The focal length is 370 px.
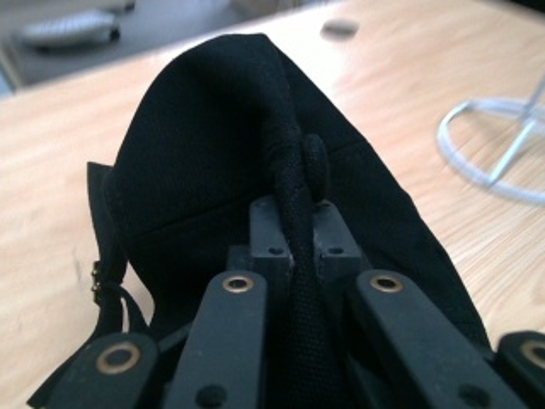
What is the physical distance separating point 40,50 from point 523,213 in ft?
6.03

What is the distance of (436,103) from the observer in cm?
39.4

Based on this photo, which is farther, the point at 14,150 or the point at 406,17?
the point at 406,17

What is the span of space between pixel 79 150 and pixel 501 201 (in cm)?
37.2

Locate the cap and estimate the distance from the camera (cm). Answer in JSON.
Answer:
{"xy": [230, 154], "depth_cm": 13.2}

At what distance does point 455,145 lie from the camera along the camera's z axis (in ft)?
1.15

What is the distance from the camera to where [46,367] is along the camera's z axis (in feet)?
0.70

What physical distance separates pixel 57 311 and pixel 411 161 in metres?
0.30

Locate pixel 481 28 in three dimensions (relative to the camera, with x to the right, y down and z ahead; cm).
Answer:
(27.9, -23.7, 51.0)

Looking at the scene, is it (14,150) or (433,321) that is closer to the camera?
(433,321)

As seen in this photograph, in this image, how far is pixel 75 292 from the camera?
244mm

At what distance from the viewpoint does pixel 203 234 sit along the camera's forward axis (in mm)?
137

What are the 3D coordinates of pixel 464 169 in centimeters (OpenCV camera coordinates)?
(16.4, -3.0, 32.6)

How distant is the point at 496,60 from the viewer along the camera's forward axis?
45.3 centimetres

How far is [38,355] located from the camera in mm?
216

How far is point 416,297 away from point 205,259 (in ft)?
0.29

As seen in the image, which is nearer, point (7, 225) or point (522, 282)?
point (522, 282)

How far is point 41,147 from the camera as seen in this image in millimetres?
342
